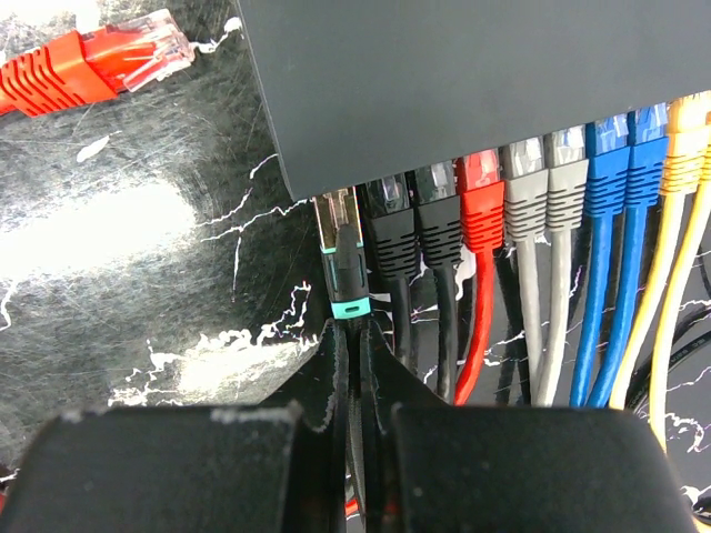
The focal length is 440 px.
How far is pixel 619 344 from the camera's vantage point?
0.543ft

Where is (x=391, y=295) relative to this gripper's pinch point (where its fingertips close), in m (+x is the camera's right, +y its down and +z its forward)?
(0.012, -0.012, -0.011)

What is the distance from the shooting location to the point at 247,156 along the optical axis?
126 mm

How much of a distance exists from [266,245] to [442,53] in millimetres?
74

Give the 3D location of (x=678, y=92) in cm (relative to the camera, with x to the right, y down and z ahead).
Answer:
(9.1, -5.1, 12.3)

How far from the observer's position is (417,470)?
31 millimetres

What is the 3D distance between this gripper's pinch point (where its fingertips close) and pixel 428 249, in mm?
39

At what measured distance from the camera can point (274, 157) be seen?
0.418ft

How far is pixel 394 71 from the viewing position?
0.336 ft

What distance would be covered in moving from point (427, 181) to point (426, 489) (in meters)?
0.103

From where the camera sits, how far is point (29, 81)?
9.8 centimetres

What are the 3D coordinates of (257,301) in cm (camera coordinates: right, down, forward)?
(-3.4, 1.0, 14.2)

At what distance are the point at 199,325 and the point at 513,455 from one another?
0.126 m

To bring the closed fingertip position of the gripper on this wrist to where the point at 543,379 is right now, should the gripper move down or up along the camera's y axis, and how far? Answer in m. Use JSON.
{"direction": "down", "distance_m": 0.023}

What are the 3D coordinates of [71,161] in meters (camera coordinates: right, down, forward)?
(-0.077, -0.029, 0.115)

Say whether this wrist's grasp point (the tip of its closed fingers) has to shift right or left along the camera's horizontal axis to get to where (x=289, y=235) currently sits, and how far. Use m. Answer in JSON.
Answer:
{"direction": "left", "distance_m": 0.020}

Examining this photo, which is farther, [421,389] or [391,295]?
[391,295]

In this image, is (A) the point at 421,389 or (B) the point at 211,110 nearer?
(A) the point at 421,389

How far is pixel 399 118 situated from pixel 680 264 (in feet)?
0.431

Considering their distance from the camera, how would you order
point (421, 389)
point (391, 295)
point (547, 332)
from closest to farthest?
1. point (421, 389)
2. point (391, 295)
3. point (547, 332)

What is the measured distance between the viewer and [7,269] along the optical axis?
0.398 ft

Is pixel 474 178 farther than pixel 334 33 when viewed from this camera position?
Yes

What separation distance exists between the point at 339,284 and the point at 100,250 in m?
0.070

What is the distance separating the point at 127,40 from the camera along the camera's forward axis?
0.096 m

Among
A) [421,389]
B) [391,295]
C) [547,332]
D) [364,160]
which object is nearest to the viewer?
[421,389]

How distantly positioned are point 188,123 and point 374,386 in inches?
3.43

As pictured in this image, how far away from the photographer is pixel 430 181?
0.124 m
